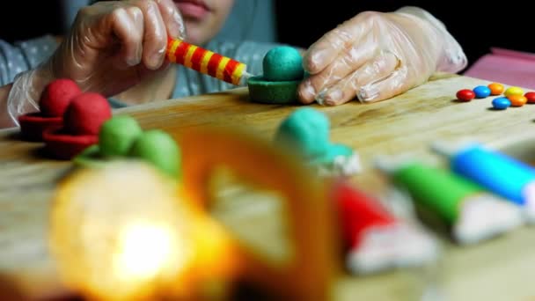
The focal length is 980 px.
The distance between the lens and the green cookie near [158, 151] is 68.2 cm.
The distance from the camera to the green dough ball near [305, 133] is 70.4 cm.
Relative to the camera, pixel [513, 196] is deeper than pixel [192, 257] by 8.3 cm.
In this photo, of pixel [300, 64] and the red dough ball near [86, 113], the one closer to the camera is the red dough ball near [86, 113].
Between the green dough ball near [305, 133] and the green cookie near [158, 151], the distance is 10.7 cm.
